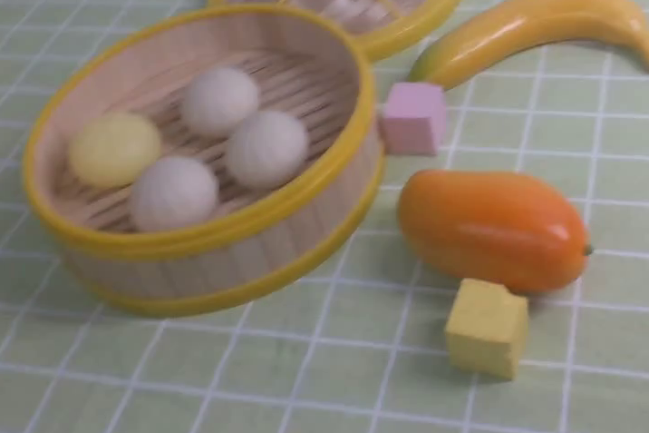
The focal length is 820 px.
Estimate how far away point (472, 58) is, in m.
0.590
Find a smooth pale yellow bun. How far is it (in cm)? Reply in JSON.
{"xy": [114, 149], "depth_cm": 52.1}
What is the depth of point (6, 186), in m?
0.594
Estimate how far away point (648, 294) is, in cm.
45.2
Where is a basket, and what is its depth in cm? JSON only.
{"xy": [195, 270], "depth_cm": 46.3}
